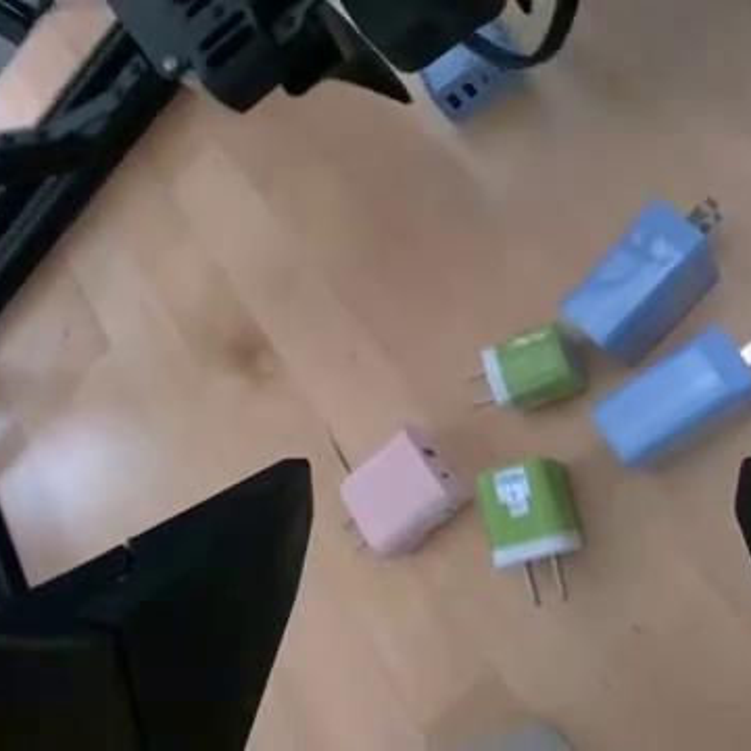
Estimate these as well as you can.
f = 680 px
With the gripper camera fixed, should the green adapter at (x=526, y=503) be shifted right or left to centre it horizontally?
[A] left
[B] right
A
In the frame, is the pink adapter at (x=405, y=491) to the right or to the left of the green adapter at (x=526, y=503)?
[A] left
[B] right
A
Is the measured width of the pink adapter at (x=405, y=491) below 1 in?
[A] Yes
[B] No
B
